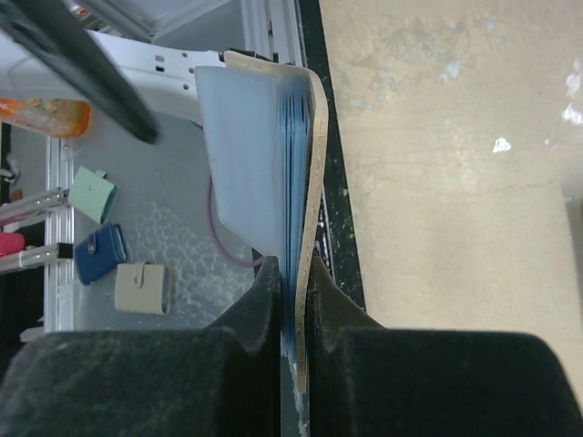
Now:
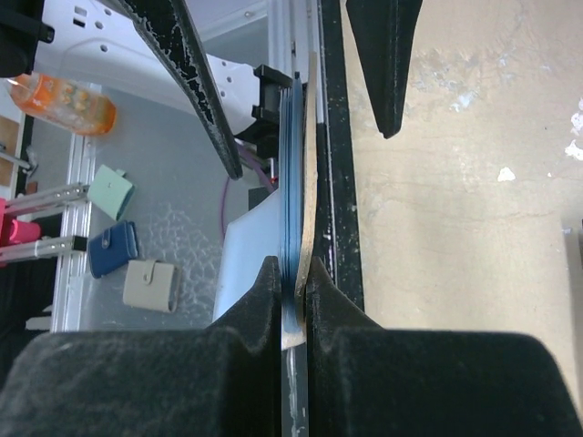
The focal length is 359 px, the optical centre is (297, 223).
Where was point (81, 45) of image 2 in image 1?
moved
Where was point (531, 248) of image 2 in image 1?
[532, 219]
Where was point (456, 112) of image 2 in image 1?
[445, 83]
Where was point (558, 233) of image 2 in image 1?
[560, 202]
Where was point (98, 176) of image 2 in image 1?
[78, 179]
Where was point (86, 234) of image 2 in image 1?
[71, 240]
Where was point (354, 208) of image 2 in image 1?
[346, 191]
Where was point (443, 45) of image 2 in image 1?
[426, 13]
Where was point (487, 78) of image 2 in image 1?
[476, 45]
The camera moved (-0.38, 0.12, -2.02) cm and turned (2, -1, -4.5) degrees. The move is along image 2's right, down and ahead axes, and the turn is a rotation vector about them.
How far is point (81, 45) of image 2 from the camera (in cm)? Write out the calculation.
In image 1: it moved, so can't triangulate
Estimated depth ≈ 28.2 cm
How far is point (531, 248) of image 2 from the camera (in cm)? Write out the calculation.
In image 1: (532, 219)
Lens distortion: small
Without the rotation = (532, 219) rotated by (-2, 1, 4.5) degrees = (540, 250)
Shift in x = 540 - 531 = 9 px, too small to triangulate
Estimated depth ≈ 38.5 cm
